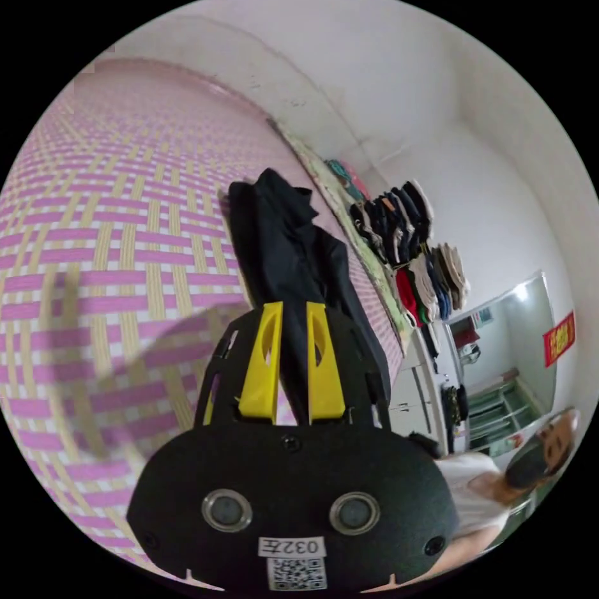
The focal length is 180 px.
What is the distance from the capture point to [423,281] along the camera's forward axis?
0.714 meters

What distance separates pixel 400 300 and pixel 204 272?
32.28 inches

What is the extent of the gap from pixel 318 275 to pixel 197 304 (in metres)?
0.254

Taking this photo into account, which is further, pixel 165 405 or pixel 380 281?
pixel 380 281

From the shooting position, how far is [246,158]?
400mm

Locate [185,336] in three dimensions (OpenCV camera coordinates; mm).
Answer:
(-100, 32, 138)

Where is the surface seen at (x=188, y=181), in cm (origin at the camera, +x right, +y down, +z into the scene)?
(-17.1, -18.3, 21.2)

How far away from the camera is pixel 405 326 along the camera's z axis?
0.742 meters

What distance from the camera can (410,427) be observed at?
1326mm

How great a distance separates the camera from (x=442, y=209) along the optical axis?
1.356 meters

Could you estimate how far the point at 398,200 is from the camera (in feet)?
2.618

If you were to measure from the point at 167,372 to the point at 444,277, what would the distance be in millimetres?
925

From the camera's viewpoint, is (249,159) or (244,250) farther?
(249,159)

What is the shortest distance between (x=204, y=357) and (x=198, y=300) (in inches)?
2.23

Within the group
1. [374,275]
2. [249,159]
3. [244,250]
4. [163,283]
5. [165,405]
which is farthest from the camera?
[374,275]

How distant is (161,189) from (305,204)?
263 mm

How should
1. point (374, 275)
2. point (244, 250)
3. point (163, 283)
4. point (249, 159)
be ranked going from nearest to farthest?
1. point (163, 283)
2. point (244, 250)
3. point (249, 159)
4. point (374, 275)

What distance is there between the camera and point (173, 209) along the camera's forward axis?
0.579 feet

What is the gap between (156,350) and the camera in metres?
0.114

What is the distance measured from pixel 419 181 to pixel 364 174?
0.641 m

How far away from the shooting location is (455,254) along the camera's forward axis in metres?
0.627

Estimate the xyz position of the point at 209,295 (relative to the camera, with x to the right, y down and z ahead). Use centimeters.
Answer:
(-9.4, -0.4, 17.3)

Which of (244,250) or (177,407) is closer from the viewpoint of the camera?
(177,407)
